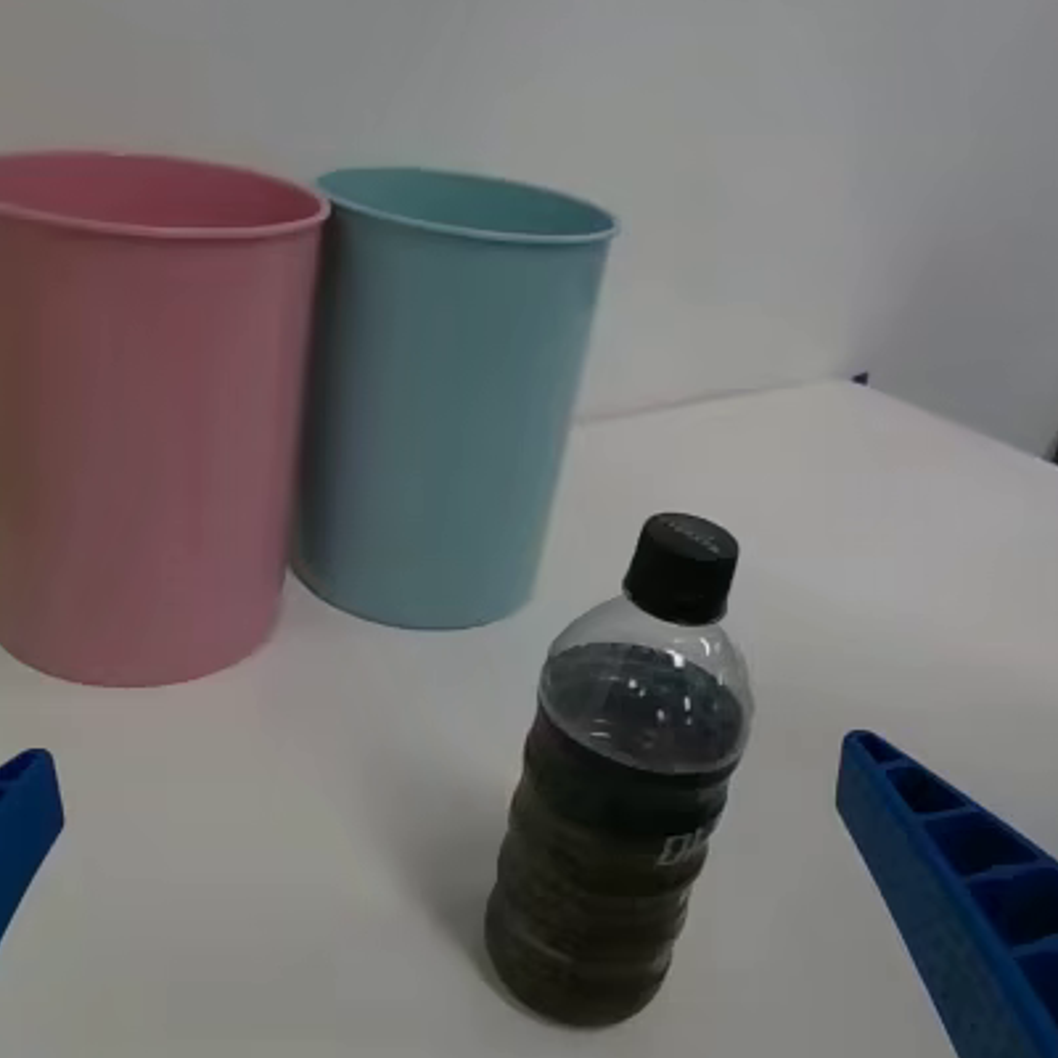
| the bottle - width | 6.5 cm |
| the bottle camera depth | 31.9 cm |
